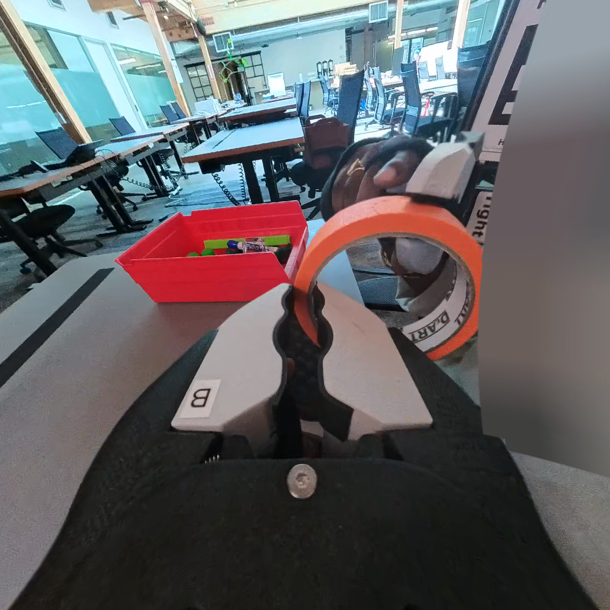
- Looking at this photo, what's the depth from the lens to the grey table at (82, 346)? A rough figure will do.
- Around 43 cm.
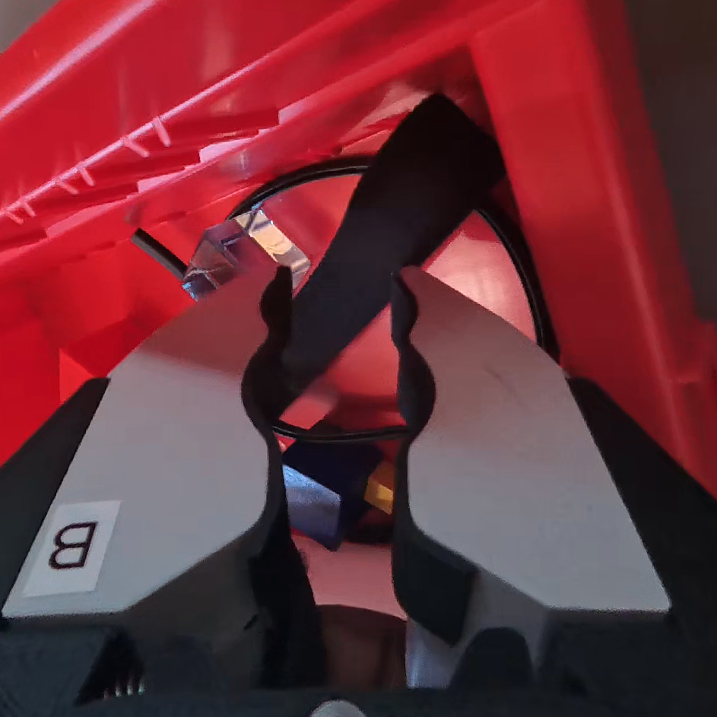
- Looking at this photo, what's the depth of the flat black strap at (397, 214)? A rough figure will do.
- Around 13 cm.
